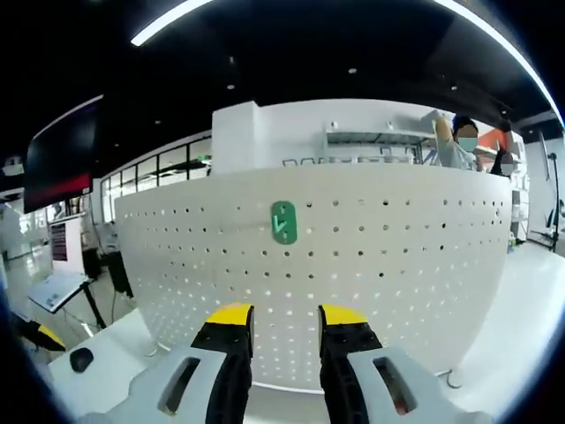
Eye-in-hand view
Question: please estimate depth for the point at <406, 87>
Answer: 67.5 inches

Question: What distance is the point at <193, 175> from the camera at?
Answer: 140.6 inches

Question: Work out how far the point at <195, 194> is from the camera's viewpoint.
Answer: 8.4 inches

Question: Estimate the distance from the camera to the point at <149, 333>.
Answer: 13.7 inches

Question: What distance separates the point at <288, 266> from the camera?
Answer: 7.9 inches

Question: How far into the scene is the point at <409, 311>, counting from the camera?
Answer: 7.0 inches

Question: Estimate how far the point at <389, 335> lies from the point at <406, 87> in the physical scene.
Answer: 116.7 inches

